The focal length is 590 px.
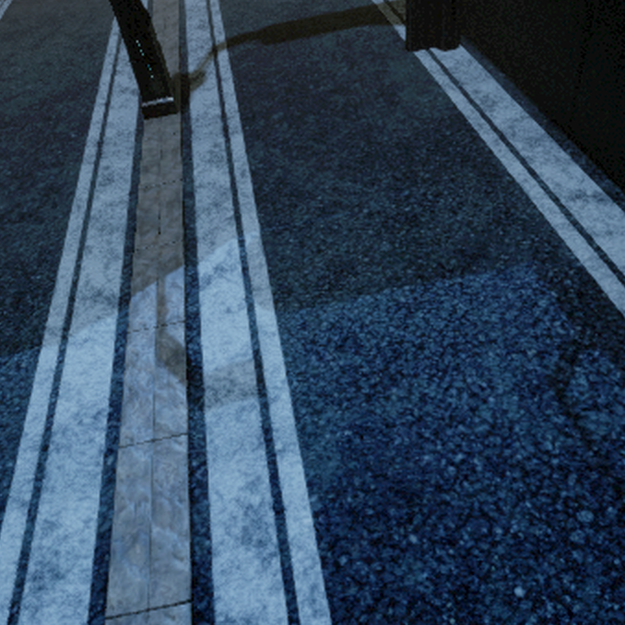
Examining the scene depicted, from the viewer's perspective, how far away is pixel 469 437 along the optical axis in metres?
4.34

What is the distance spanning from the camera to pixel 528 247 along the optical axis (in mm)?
5667

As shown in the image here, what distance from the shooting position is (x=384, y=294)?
5.46m

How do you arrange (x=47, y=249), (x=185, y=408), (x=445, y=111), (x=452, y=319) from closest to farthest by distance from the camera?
(x=185, y=408) < (x=452, y=319) < (x=47, y=249) < (x=445, y=111)

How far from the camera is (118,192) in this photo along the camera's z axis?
7.26 meters

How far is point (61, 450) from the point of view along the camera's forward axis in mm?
4643

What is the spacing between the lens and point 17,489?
444 centimetres

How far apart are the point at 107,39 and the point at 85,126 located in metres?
3.64

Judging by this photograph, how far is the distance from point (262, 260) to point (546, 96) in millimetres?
4070

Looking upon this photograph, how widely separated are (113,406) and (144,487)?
91cm

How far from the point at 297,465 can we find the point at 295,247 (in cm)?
249

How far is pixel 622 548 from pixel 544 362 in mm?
1455

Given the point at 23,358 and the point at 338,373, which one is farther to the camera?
the point at 23,358

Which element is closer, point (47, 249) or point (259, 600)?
point (259, 600)

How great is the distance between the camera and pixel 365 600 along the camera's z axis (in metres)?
3.66

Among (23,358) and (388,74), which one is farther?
(388,74)

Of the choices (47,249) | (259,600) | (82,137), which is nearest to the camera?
(259,600)

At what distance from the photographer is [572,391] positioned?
14.8 feet

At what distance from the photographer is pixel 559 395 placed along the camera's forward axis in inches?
177

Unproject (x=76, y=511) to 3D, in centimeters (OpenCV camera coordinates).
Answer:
(-173, 145, 428)

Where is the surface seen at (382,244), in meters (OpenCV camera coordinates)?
(0.69, -0.70, 5.95)

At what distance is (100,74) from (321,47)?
3.87 metres

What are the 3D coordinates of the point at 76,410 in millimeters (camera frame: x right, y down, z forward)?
(-1996, 816, 4912)
